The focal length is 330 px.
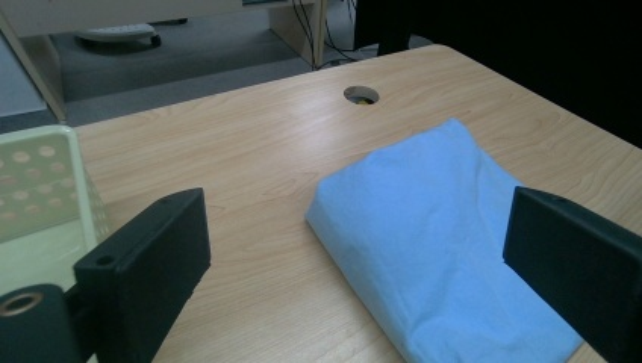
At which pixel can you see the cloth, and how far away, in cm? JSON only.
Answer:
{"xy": [439, 227], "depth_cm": 24.2}

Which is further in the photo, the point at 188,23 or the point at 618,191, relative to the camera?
the point at 188,23

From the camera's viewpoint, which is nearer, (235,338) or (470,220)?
(235,338)

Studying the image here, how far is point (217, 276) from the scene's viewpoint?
0.825ft

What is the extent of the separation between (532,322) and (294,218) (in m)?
0.191

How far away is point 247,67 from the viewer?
1689 millimetres

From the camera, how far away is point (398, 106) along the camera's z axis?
17.36 inches

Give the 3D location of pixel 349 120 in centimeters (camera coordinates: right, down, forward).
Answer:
(3.4, -7.7, 41.0)

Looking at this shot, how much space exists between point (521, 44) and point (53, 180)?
127.6 centimetres

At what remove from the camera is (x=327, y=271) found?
0.860 feet

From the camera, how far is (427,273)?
0.217 meters

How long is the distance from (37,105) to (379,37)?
141.7 cm

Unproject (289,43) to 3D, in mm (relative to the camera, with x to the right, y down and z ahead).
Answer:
(-181, -798, 1884)

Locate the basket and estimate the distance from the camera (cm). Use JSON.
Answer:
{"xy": [38, 188], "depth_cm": 24.7}

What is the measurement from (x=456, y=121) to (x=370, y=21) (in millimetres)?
1292

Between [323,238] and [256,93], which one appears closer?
[323,238]

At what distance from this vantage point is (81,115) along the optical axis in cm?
132.0

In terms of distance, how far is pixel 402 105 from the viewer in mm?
443

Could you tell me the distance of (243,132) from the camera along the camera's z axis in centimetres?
37.6
